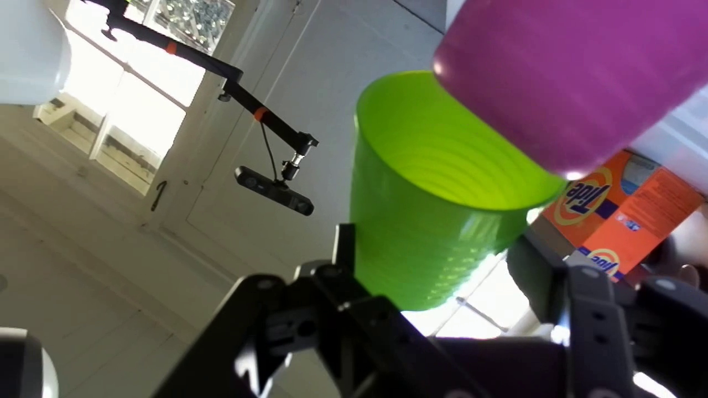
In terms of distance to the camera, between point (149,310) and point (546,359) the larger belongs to point (149,310).
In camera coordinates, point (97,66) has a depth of 1.62m.
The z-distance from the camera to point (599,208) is 0.70m.
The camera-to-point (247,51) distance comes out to 1.44m.
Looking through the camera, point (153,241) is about 1.65m away.
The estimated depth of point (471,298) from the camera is 1.60m.
